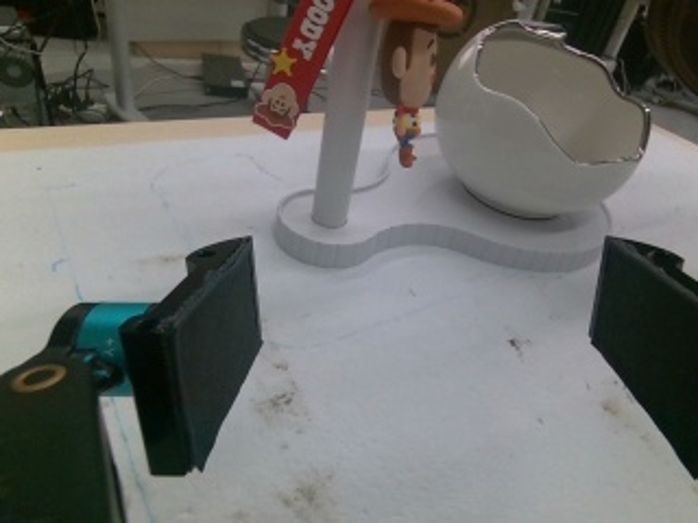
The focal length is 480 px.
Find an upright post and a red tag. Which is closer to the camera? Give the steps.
Upright post: at (341, 120), depth ≈ 23.0 cm
Red tag: at (297, 66), depth ≈ 18.9 cm
Depths: 18.9 < 23.0
Answer: red tag
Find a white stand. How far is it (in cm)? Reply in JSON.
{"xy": [446, 234], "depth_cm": 29.0}
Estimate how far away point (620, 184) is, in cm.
28.6
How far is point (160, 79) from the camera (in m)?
2.033
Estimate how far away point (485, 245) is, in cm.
28.8
